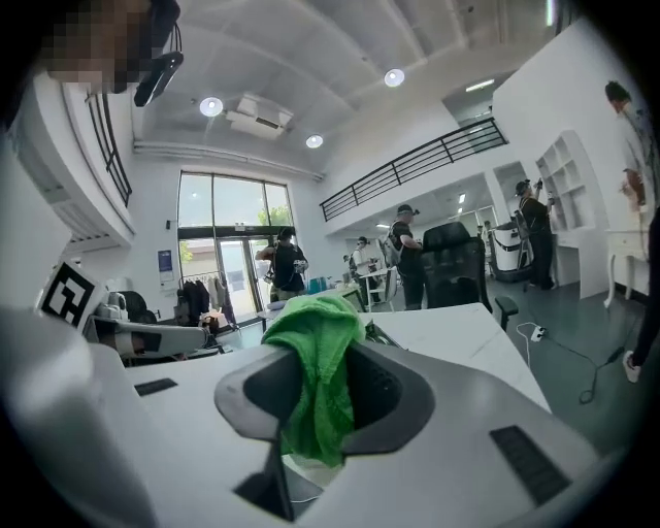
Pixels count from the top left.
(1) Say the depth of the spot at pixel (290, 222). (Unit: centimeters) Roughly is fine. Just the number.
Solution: 524
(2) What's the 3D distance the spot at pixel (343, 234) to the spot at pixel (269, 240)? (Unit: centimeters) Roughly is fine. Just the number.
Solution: 311
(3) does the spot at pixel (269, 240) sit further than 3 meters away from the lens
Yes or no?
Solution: yes
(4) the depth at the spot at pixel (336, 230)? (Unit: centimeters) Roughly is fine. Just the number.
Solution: 549
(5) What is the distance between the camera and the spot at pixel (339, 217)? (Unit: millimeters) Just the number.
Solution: 5287
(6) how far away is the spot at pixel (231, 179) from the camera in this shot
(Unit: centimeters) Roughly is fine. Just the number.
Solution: 400
